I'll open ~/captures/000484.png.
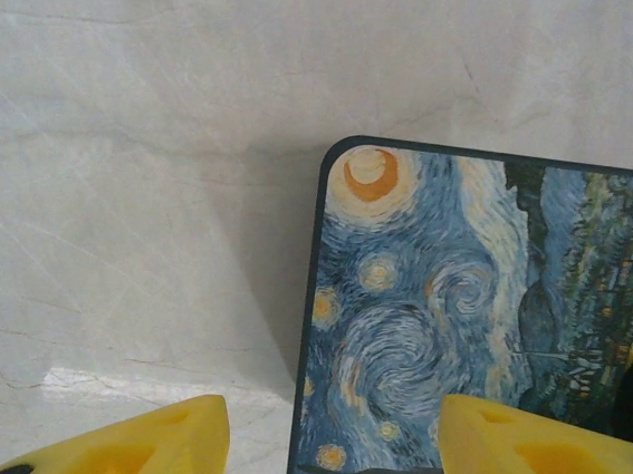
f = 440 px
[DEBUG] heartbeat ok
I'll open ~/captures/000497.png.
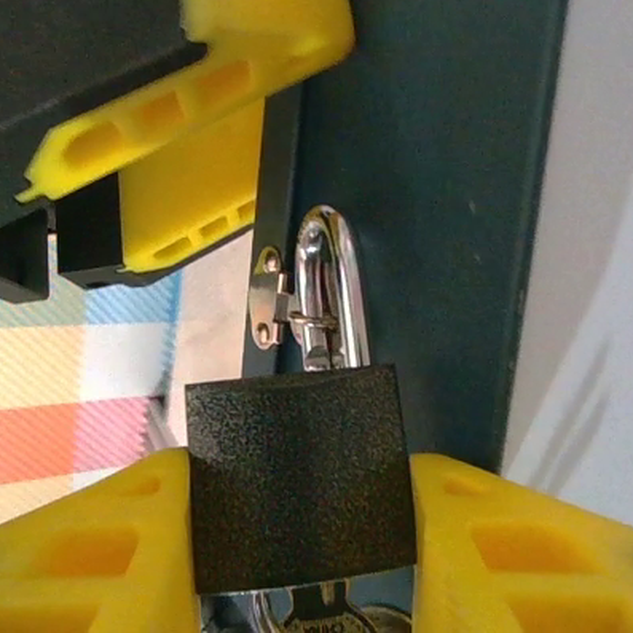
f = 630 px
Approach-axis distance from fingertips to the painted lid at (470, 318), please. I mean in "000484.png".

Approximately 74mm.

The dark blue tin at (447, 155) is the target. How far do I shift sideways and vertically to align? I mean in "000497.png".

Adjust 22mm right and 43mm up.

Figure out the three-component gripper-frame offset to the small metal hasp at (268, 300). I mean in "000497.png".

Roughly 7mm left, 10mm up and 38mm forward.

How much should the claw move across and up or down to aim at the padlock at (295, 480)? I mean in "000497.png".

Adjust 1mm left and 7mm up.

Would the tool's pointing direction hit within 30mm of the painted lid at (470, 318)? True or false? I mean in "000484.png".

False

